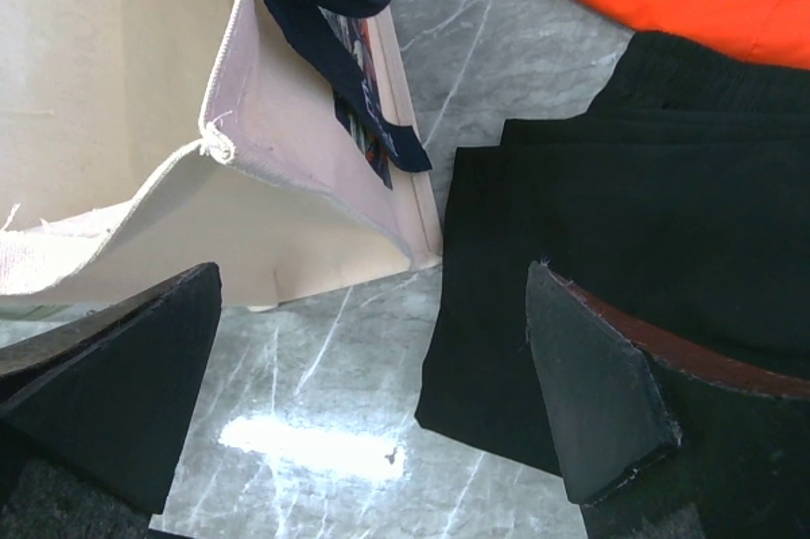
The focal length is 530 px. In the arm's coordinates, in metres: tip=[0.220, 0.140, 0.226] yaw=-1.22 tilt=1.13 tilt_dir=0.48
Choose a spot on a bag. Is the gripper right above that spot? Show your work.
Bag: pixel (96, 0)
Where the gripper would land: (465, 315)
Error right in the picture ≈ -0.165 m
Error up in the picture ≈ 0.153 m
Picture right, in the arm's axes = (cos(yaw), sin(yaw)) = (cos(-1.22), sin(-1.22)) = (0.344, -0.939)
Picture up, in the arm's axes = (-sin(yaw), cos(yaw)) = (0.939, 0.344)
Move = error right × picture right + error up × picture up = -0.165 × (0.344, -0.939) + 0.153 × (0.939, 0.344) = (0.087, 0.208) m
Goal = tip + move = (0.220, 0.140) + (0.087, 0.208) = (0.307, 0.348) m
Length of the move = √(0.087² + 0.208²) = 0.225 m
Lined up (within 0.02 m)? 0.225 ≥ 0.02, so no
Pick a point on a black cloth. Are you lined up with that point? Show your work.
Black cloth: pixel (658, 198)
Where the gripper would land: (465, 315)
Error right in the picture ≈ 0.118 m
Error up in the picture ≈ 0.066 m
Picture right, in the arm's axes = (cos(yaw), sin(yaw)) = (cos(-1.22), sin(-1.22)) = (0.344, -0.939)
Picture up, in the arm's axes = (-sin(yaw), cos(yaw)) = (0.939, 0.344)
Move = error right × picture right + error up × picture up = 0.118 × (0.344, -0.939) + 0.066 × (0.939, 0.344) = (0.103, -0.088) m
Goal = tip + move = (0.220, 0.140) + (0.103, -0.088) = (0.323, 0.052) m
Length of the move = √(0.103² + (-0.088)²) = 0.135 m
Lined up (within 0.02 m)? 0.135 ≥ 0.02, so no
